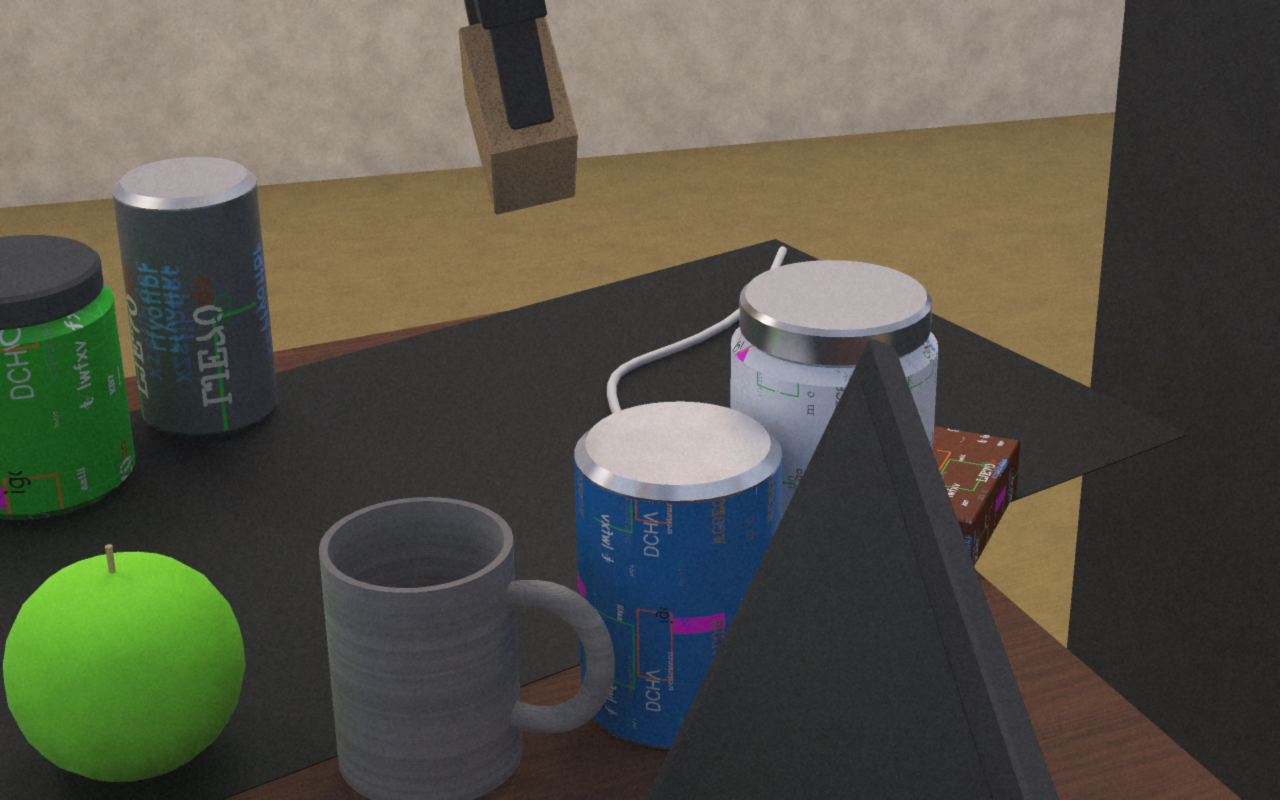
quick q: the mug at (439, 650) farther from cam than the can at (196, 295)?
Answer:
no
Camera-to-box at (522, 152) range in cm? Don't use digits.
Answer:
seventy-six centimetres
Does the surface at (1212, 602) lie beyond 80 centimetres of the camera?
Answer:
yes
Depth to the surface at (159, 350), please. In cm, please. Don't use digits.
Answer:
ninety-six centimetres
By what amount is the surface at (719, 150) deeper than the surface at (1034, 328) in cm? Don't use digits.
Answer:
seventy-eight centimetres
